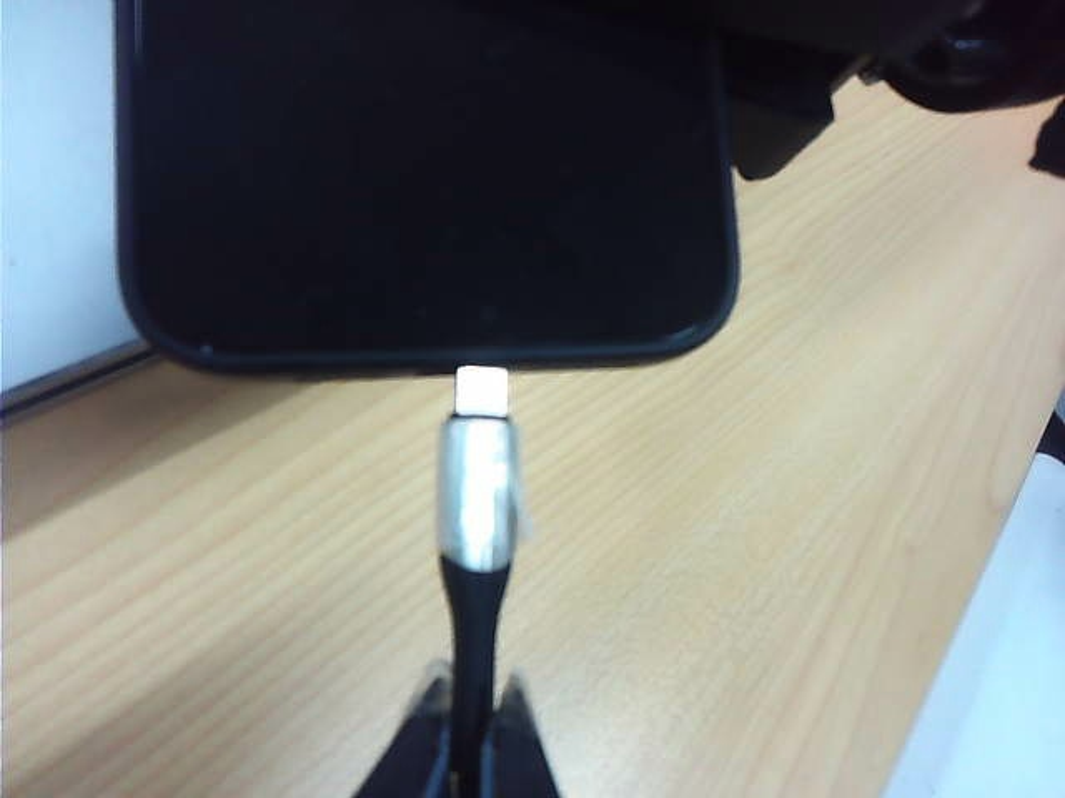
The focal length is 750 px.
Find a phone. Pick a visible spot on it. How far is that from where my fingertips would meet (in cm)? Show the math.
Where the fingertips would meet: at (472, 703), depth ≈ 9.5 cm
Phone: at (426, 175), depth ≈ 9.6 cm
Ahead = object depth − fingertip depth = 9.6 − 9.5 = 0.1 cm
Right of the fingertips ≈ -0.6 cm
Down from the fingertips ≈ -6.7 cm
Total distance = √(ahead² + right² + down²) = √(0.1² + (-0.6)² + (-6.7)²) = 6.7 cm
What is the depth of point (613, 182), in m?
0.100
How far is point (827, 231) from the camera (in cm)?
34.2
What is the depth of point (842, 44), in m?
0.108
